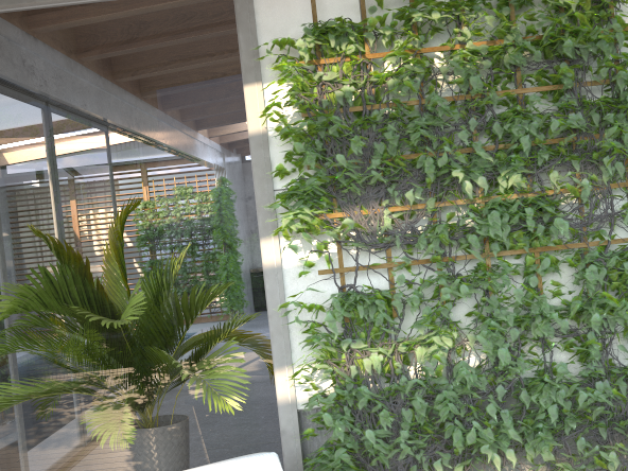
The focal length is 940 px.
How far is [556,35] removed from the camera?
3750mm

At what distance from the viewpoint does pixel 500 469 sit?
372cm

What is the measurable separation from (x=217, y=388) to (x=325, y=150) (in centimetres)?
112

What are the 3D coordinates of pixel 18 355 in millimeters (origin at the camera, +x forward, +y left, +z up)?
(4069, 1267, -517)

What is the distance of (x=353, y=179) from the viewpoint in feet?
12.6

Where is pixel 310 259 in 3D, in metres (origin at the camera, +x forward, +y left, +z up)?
(3.94, 0.01, -0.10)

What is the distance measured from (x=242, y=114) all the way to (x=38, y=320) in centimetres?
125

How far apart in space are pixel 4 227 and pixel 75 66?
2.47ft

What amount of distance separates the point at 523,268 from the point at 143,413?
1.73m

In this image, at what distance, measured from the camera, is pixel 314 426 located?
160 inches

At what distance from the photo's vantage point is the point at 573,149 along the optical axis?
381 centimetres

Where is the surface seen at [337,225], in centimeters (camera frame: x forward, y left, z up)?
(384, -10, 4)

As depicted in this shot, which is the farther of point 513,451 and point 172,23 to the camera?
point 172,23

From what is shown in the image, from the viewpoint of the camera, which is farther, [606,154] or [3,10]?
[3,10]

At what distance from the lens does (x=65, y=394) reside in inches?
160

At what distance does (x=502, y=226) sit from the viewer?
3751 millimetres

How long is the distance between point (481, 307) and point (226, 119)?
133 cm

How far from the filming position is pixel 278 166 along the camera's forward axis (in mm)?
3854

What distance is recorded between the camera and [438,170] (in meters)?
3.81

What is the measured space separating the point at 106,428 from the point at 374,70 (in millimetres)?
1892

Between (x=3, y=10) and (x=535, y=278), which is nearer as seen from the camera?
(x=535, y=278)
